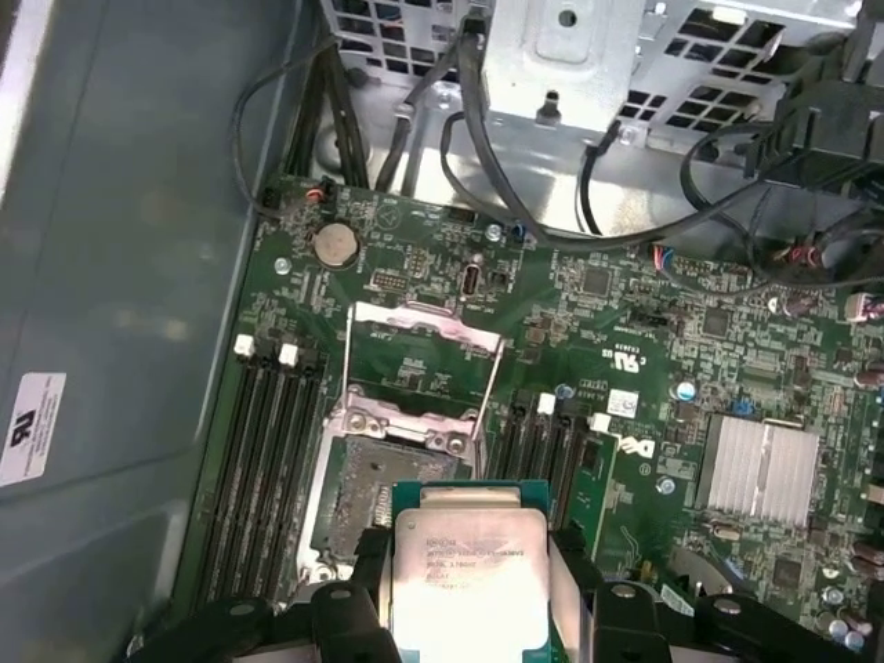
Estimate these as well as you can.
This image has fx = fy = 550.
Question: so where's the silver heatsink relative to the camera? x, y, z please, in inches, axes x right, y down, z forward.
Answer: (5.6, 2.2, 9.4)

